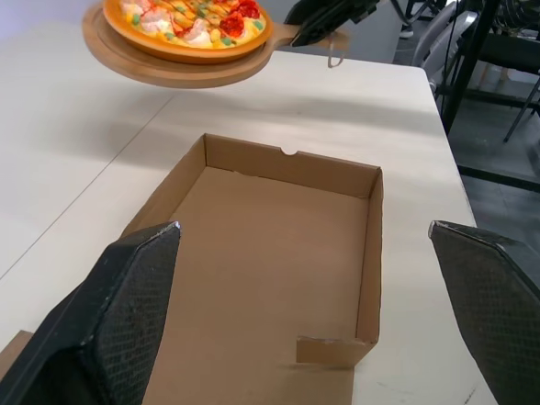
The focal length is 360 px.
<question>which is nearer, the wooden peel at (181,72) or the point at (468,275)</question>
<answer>the point at (468,275)</answer>
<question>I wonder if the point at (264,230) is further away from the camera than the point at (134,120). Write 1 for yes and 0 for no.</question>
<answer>0</answer>
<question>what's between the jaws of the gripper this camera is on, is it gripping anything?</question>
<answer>it isn't gripping anything, the jaws are wide open.</answer>
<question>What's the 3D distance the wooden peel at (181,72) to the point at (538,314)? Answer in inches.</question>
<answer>12.6 inches</answer>
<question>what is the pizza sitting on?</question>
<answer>an orange pan on a wooden board</answer>
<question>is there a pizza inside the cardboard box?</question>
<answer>no, the box is empty</answer>
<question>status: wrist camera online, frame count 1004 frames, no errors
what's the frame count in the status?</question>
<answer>the frame count is 1004 frames.</answer>
